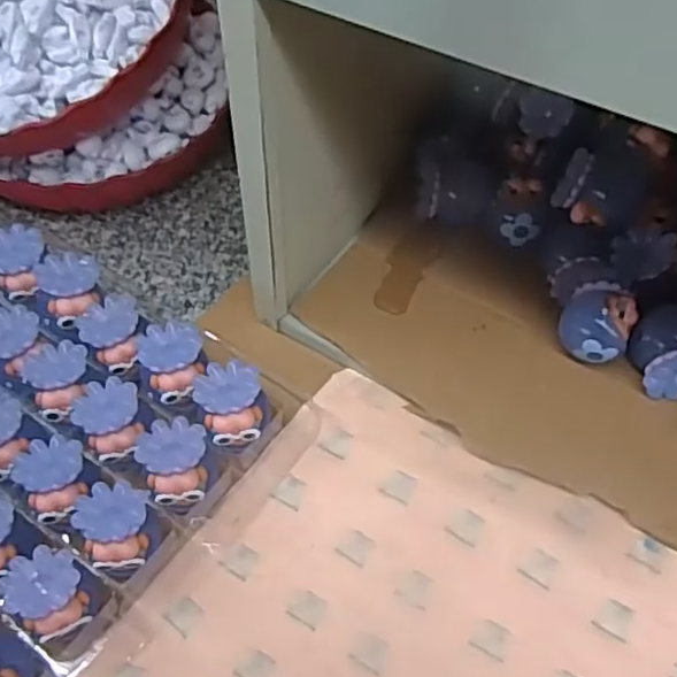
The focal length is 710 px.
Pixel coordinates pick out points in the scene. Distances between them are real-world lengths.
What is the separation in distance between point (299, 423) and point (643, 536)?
204 millimetres

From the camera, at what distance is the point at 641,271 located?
442mm

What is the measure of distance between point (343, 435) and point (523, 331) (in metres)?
0.133

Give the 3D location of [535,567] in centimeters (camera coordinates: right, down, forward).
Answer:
(10.7, 12.7, 37.9)

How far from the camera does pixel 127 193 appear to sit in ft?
1.726

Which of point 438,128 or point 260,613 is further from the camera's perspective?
point 438,128

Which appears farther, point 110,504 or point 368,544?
point 368,544

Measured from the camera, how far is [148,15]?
0.483 m

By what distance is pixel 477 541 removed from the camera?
0.386 meters

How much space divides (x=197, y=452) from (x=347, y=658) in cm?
13.4

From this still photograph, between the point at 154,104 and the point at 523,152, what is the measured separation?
260 millimetres

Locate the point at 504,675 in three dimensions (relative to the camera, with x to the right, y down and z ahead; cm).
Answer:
(8.5, 17.4, 34.4)

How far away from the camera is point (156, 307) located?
0.497m

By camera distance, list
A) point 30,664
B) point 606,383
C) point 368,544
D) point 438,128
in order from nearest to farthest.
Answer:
1. point 30,664
2. point 368,544
3. point 606,383
4. point 438,128

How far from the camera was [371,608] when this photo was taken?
1.194 feet

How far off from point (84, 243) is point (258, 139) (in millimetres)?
228

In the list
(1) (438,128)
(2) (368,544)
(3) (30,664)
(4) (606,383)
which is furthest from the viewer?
(1) (438,128)

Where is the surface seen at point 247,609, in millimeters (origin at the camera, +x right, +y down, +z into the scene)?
(-49, 148, 362)

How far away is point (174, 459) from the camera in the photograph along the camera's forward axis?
14.18 inches

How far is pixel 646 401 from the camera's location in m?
0.430

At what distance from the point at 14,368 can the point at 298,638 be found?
0.230 m

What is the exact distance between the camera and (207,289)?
509mm

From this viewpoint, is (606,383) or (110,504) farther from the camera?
(606,383)
